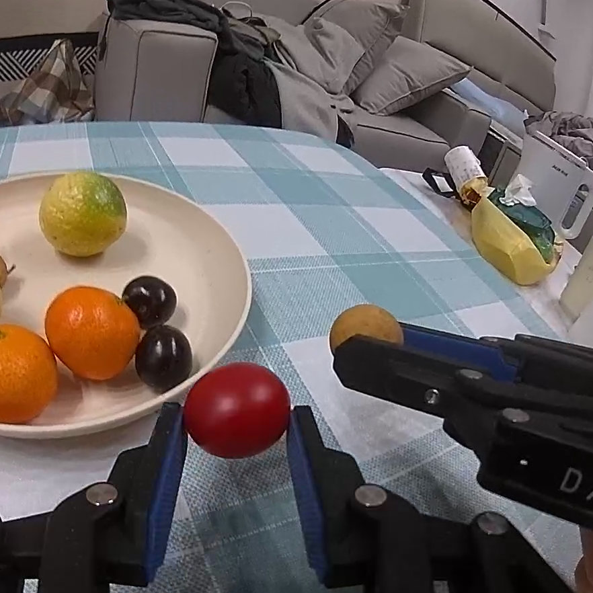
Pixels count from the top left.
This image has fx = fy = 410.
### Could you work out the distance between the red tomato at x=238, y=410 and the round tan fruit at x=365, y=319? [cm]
6.3 centimetres

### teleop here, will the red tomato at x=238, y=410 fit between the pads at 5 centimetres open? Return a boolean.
true

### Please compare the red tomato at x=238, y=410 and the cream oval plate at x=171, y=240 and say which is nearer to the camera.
the red tomato

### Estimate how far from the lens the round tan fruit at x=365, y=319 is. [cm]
14.5 centimetres

